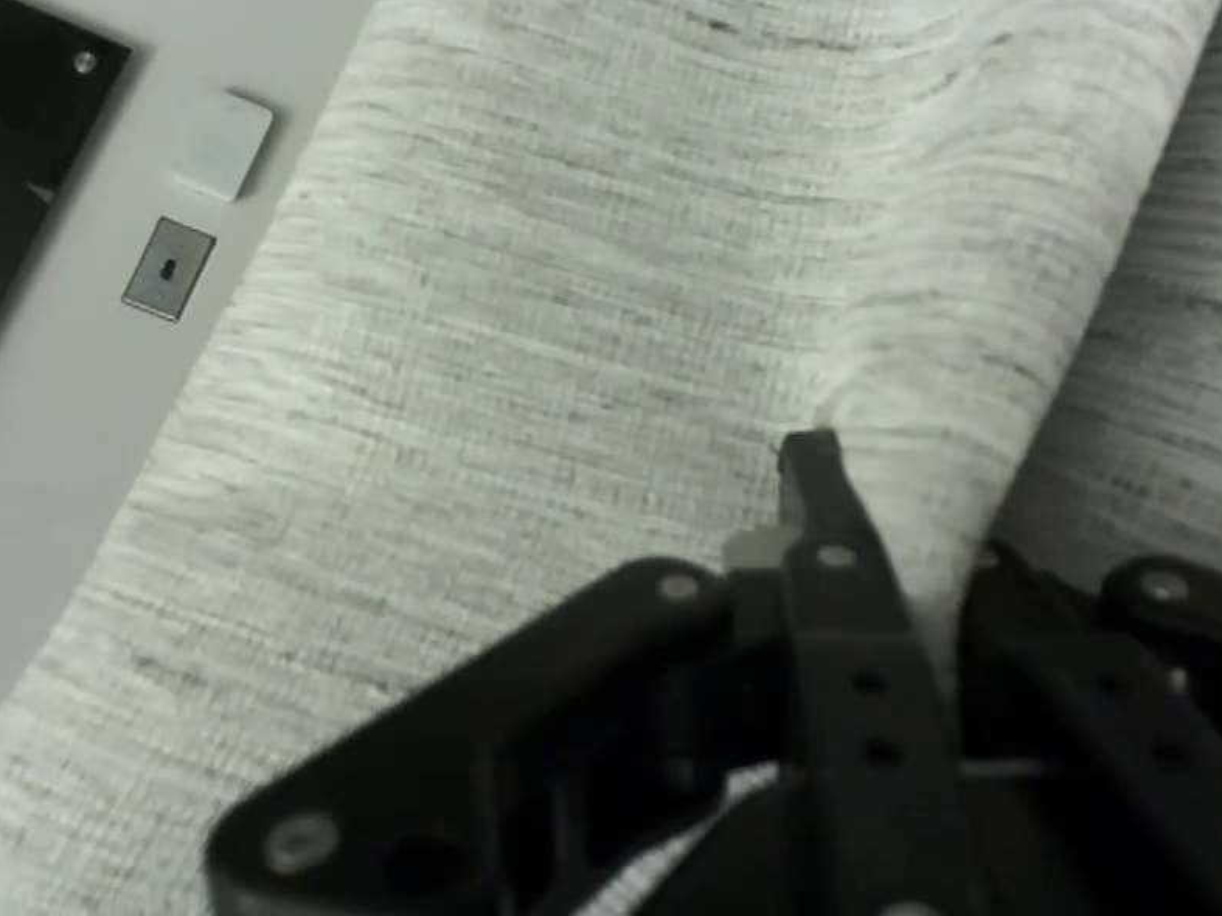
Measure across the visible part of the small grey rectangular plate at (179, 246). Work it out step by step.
Real size ≈ 11.2 cm
Edges: (149, 311), (189, 226)
Size in pixels = sqrt((189 - 149)^2 + (311 - 226)^2) = 94 px
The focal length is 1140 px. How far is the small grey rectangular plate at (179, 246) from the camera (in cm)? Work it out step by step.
Depth = focal length * real size / size in pixels = 1140 * 11.2 / 94 = 135.8 cm
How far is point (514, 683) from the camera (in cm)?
10.4
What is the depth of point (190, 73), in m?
1.407
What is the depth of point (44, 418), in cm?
131.5
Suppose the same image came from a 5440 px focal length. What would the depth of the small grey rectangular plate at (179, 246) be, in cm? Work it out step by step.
Depth = focal length * real size / size in pixels = 5440 * 11.2 / 94 = 648.2 cm
